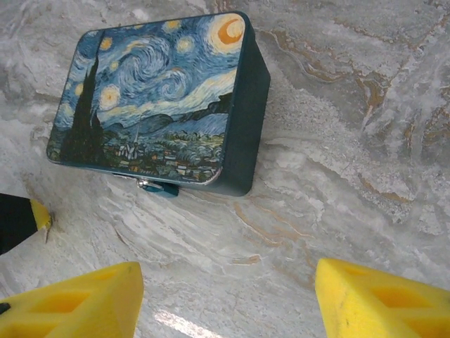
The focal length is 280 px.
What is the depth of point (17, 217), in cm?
27.3
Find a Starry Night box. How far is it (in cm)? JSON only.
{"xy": [162, 108], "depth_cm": 20.3}
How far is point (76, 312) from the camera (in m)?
0.062
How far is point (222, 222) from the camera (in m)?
0.245
